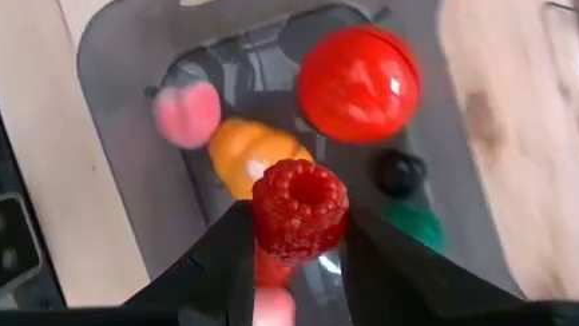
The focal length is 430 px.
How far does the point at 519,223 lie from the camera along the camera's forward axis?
0.252 meters

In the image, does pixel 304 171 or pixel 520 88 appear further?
pixel 520 88

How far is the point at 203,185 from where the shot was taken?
23.7 cm

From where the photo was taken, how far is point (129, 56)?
0.603 feet

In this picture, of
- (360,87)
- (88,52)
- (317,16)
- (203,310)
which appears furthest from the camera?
(317,16)

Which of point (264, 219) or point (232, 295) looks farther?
point (264, 219)

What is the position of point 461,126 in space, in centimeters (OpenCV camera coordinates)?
(9.4, -2.1, 24.4)

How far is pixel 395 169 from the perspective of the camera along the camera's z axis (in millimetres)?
221

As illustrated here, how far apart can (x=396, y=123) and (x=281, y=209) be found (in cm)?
11.3

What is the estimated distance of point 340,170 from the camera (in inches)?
9.44

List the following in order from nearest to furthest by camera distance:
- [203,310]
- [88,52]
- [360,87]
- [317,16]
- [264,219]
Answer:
[203,310] < [264,219] < [88,52] < [360,87] < [317,16]

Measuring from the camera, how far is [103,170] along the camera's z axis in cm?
23.4

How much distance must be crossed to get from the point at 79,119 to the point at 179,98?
2.78 inches

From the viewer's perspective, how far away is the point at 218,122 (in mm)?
216

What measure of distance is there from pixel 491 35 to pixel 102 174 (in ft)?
0.742

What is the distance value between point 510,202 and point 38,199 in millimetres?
263

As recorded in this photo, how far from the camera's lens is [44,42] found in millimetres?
225

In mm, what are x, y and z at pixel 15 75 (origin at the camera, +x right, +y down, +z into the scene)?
(-151, -48, 226)

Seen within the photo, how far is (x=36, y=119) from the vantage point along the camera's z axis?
0.751 feet

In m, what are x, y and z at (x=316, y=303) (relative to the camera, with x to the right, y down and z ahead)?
(0.014, 0.079, 0.248)

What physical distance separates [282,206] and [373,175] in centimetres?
15.1

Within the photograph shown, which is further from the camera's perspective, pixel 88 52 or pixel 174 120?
pixel 174 120

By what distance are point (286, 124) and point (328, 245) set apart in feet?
0.475
